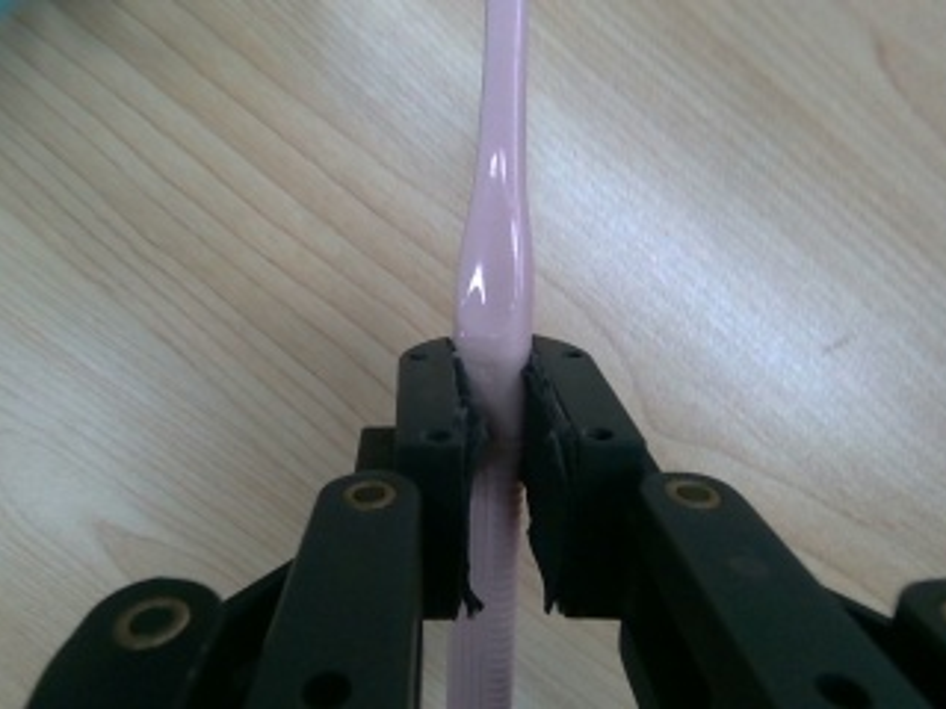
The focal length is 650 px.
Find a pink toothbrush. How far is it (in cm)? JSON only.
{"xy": [495, 279], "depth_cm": 9.0}
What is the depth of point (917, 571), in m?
0.17
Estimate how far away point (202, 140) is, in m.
0.18
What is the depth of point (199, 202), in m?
0.18
